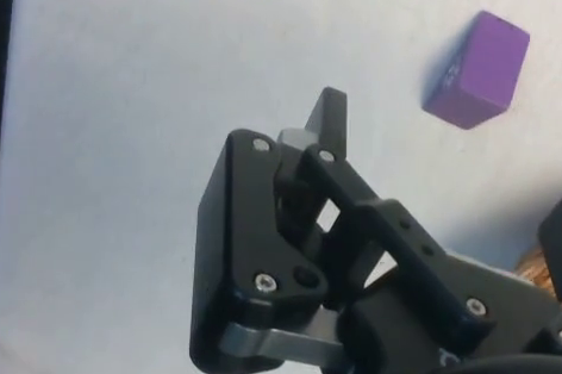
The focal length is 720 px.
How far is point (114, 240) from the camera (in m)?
0.448
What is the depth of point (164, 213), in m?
0.436
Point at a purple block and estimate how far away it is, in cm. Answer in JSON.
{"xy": [475, 91], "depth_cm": 35.5}
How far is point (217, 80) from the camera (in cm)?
38.2
